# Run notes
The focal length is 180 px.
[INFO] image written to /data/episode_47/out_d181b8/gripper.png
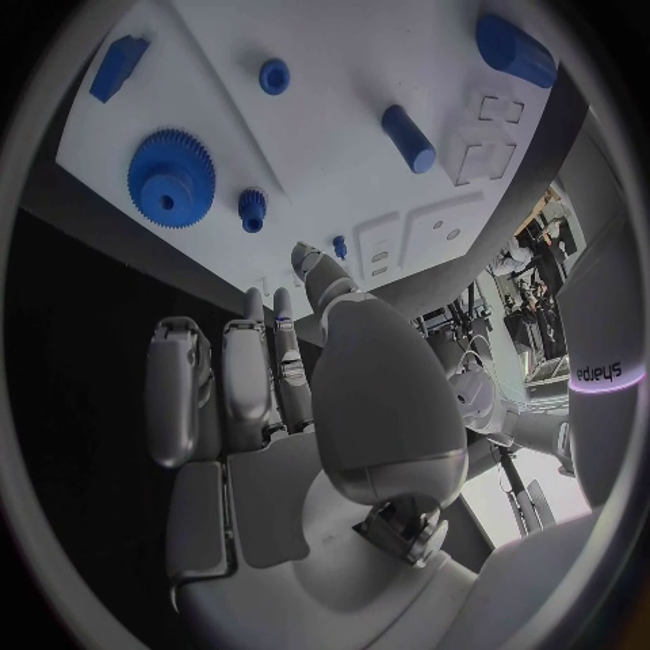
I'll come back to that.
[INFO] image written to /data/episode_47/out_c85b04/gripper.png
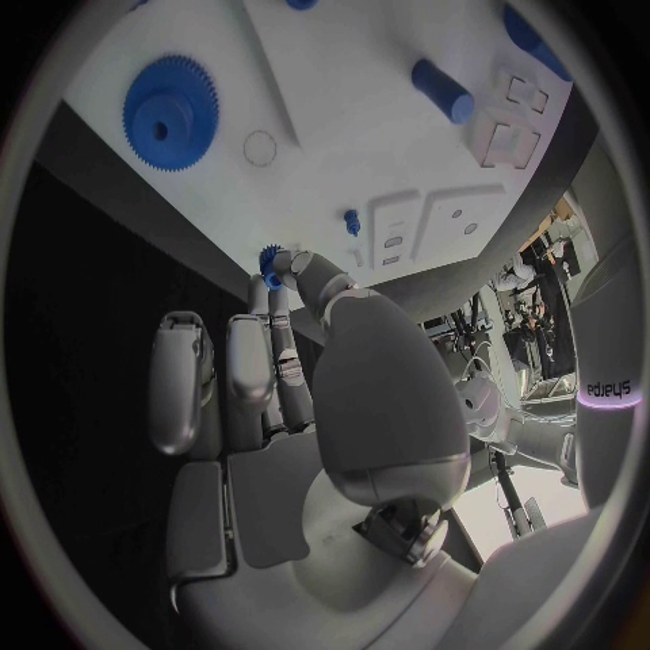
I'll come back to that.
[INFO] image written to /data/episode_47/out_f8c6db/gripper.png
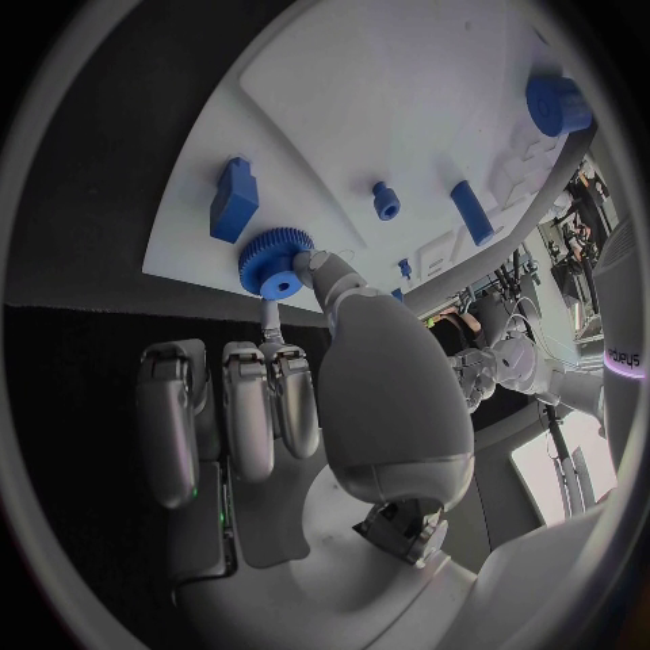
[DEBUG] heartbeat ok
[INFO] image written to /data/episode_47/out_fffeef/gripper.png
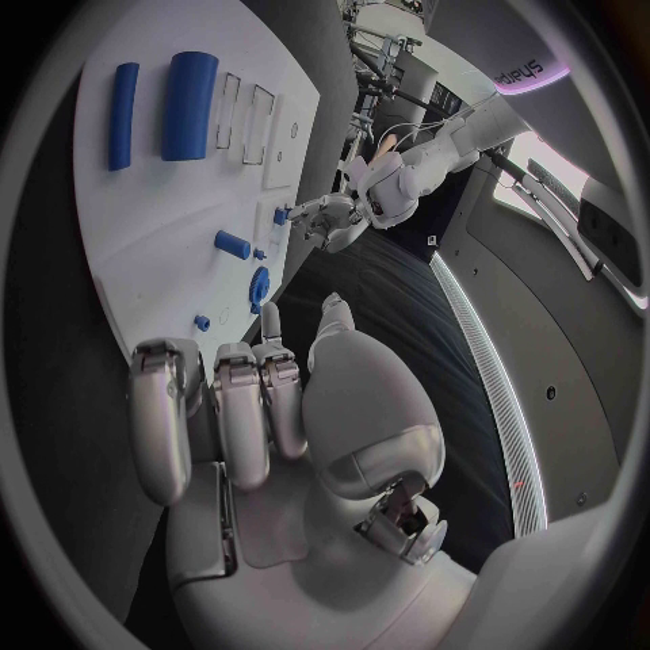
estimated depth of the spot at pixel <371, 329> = 43.2 in.
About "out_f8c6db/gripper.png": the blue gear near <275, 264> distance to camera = 4.6 in.
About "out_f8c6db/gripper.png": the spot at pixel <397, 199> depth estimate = 3.2 in.
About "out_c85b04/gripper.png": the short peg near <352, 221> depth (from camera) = 6.1 in.
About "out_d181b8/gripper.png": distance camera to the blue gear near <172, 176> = 2.7 in.
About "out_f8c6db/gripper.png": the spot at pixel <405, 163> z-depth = 2.9 in.
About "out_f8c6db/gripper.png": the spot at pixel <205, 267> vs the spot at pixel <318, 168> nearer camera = The spot at pixel <318, 168>.
